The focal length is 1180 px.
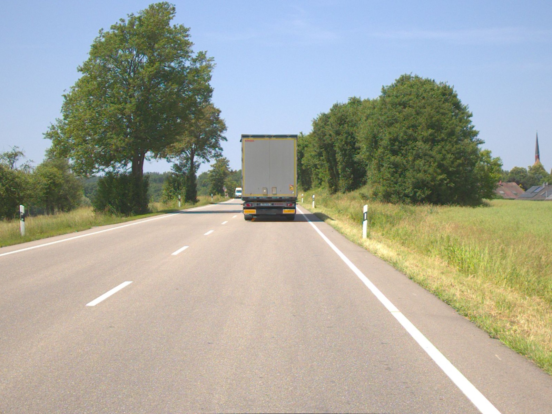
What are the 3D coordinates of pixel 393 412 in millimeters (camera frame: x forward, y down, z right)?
(8149, 1411, 811)

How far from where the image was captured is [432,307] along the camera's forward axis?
1533 cm

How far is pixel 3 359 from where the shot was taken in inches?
414

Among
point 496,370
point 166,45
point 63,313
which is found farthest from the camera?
point 166,45

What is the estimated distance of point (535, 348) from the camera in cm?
1096

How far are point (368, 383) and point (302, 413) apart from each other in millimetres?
1365

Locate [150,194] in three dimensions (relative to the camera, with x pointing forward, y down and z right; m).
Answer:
(76.52, -0.78, -8.10)

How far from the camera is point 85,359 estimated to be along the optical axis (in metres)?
10.6

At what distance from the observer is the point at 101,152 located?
73316 mm

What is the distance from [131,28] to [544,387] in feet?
219

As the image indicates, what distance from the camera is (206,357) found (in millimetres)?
10695

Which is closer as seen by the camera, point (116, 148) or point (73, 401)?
point (73, 401)

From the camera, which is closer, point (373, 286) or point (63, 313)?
point (63, 313)

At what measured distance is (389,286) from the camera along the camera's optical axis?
18406 mm

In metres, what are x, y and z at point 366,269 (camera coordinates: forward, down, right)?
(22.09, 1.17, 1.70)

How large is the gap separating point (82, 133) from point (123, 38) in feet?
21.3

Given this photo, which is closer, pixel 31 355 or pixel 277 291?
pixel 31 355

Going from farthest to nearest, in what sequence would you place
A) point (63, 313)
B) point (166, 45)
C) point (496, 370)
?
point (166, 45) → point (63, 313) → point (496, 370)

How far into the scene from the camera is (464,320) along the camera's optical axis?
545 inches

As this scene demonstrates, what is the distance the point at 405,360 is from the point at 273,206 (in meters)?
43.8

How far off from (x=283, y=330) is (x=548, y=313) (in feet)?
18.3

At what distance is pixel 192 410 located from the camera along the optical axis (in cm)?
820

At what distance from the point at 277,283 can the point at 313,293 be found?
61.3 inches
